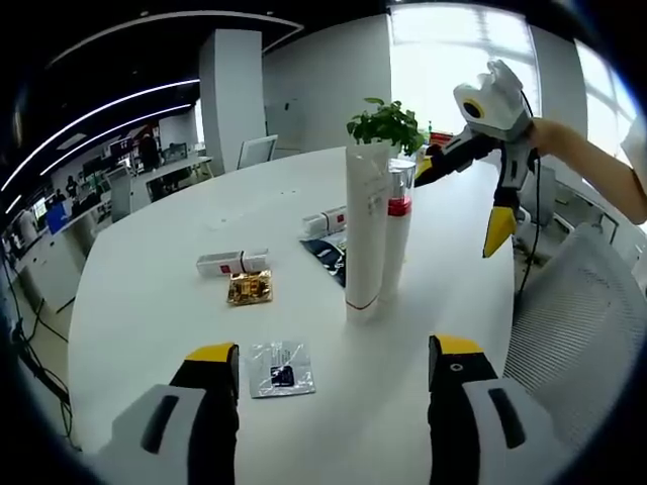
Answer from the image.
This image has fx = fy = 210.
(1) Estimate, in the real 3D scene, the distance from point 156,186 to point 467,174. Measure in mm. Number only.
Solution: 3581
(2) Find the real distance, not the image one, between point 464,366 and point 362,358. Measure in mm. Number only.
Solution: 146
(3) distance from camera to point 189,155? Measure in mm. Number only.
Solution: 2859
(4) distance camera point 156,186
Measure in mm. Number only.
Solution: 2312
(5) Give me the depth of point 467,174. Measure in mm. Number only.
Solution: 893
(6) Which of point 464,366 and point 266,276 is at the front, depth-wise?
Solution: point 464,366
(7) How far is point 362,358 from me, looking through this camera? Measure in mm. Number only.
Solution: 194
